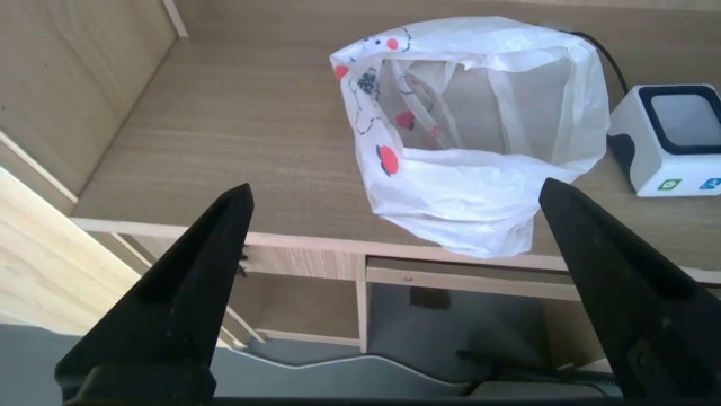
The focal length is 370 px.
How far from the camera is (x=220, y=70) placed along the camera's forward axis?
0.514 meters

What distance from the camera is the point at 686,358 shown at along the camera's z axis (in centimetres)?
6.8

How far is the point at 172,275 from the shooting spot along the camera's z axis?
0.290 feet

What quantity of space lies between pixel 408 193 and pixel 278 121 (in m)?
0.218

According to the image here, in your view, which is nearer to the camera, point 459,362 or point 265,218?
point 265,218

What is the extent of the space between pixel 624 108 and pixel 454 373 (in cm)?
77.3

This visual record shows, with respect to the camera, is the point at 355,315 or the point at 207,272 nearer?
the point at 207,272

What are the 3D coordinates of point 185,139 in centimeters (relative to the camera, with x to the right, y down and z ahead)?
(-20.9, -8.5, 44.4)

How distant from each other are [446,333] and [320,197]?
76.7cm

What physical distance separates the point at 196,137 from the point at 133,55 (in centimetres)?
14.5

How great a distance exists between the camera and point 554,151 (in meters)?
0.405

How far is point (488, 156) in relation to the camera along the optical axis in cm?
30.6

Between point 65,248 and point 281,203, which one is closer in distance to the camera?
point 281,203

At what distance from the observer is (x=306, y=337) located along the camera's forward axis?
0.919 m

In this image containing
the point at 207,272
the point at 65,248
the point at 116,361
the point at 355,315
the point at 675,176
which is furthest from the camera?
the point at 355,315

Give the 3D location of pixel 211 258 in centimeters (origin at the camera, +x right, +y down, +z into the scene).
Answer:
(-3.8, 1.3, 9.4)

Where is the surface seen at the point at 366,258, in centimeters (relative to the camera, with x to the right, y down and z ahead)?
(1.0, 6.1, 46.0)

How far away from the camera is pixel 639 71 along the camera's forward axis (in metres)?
0.527

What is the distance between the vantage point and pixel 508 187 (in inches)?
12.28

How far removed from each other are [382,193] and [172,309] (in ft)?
0.908

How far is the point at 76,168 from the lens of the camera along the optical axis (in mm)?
397

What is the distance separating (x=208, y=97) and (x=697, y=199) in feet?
1.944

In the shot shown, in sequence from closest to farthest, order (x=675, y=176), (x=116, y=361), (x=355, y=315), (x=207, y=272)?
1. (x=116, y=361)
2. (x=207, y=272)
3. (x=675, y=176)
4. (x=355, y=315)
